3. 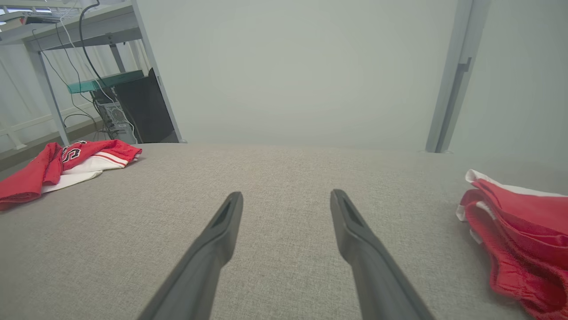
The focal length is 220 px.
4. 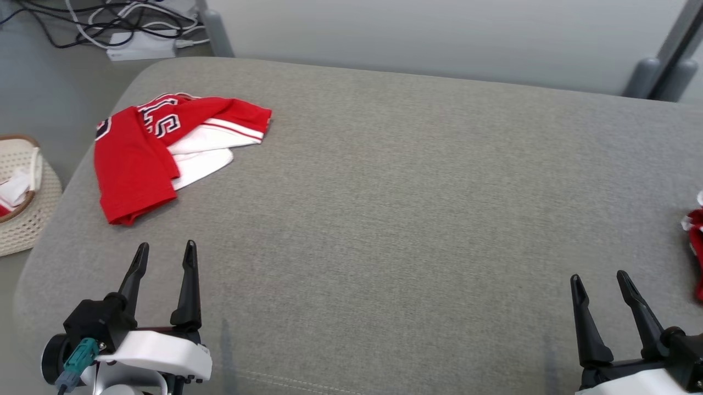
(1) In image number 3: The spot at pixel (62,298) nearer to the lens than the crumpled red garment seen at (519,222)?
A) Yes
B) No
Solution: B
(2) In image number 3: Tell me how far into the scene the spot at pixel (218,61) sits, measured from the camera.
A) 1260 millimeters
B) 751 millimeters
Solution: B
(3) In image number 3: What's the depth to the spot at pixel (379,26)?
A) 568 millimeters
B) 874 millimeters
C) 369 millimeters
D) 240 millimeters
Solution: A
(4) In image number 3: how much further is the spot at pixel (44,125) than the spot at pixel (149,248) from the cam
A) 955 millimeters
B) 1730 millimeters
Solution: B
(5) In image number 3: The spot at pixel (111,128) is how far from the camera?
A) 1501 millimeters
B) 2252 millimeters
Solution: A
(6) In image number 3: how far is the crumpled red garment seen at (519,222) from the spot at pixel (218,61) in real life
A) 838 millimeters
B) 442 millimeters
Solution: A
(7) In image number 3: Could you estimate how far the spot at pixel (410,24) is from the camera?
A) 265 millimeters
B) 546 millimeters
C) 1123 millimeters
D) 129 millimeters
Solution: B
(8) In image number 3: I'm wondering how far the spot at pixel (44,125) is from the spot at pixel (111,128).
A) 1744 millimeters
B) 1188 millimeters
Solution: B
